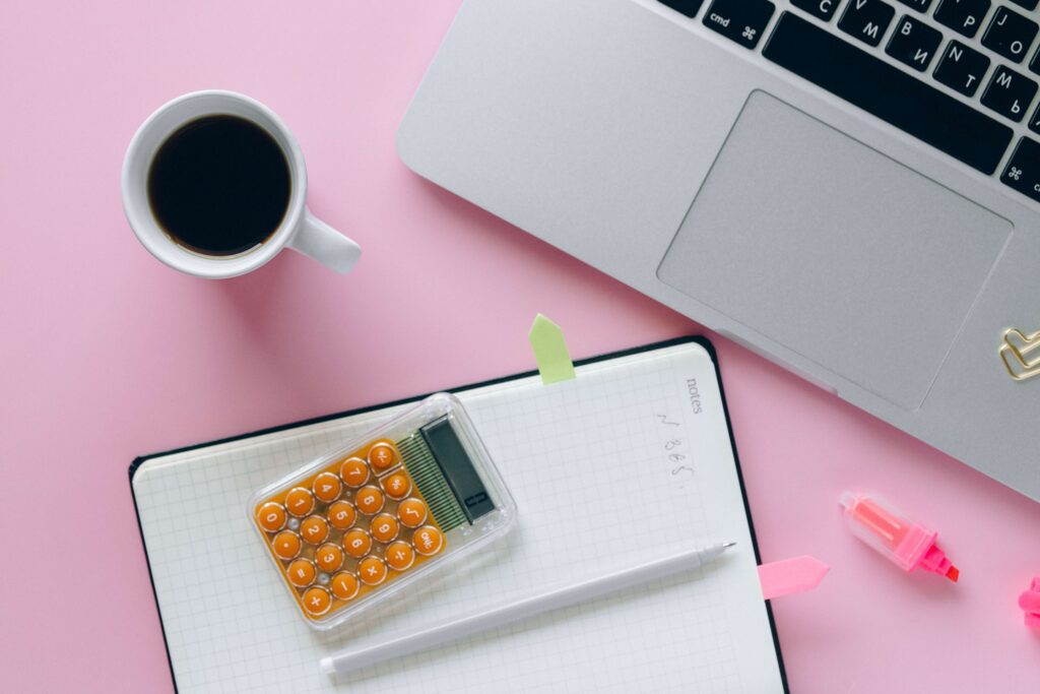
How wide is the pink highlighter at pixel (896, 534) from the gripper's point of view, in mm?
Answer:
roughly 16 millimeters
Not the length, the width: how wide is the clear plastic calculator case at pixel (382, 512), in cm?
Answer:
roughly 5.6 centimeters
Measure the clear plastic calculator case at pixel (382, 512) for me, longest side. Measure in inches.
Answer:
roughly 3.5 inches
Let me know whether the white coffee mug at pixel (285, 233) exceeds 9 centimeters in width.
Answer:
nope
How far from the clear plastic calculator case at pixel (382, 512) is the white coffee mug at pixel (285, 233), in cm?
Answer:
roughly 11.5 centimeters
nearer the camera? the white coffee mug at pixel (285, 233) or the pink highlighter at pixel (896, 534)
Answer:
the white coffee mug
